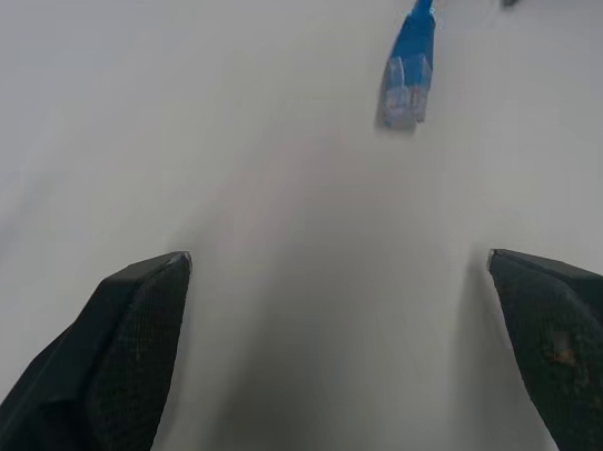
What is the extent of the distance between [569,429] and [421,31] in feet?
0.344

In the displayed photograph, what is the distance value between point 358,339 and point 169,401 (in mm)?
44

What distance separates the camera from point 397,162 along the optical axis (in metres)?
0.119

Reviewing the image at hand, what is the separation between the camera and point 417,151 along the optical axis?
0.395 ft

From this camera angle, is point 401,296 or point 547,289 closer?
point 547,289

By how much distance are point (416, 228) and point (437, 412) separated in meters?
0.044

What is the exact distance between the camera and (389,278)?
10.7 centimetres

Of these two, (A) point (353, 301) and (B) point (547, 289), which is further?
(A) point (353, 301)

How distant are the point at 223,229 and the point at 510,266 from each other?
0.068 meters

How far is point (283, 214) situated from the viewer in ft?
0.374

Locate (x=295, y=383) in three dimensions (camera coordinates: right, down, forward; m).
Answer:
(-0.001, 0.035, 0.097)

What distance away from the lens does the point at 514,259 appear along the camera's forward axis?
0.089 m

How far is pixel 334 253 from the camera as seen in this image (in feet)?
0.360

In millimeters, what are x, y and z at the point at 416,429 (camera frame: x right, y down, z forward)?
(24, 44, 92)

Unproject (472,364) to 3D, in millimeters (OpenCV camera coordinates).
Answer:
(38, 32, 98)

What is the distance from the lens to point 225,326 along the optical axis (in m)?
0.103

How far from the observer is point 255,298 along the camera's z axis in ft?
0.345

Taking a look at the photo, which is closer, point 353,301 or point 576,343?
point 576,343

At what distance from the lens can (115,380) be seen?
6.4 centimetres

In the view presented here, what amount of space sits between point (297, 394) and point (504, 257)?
54 mm
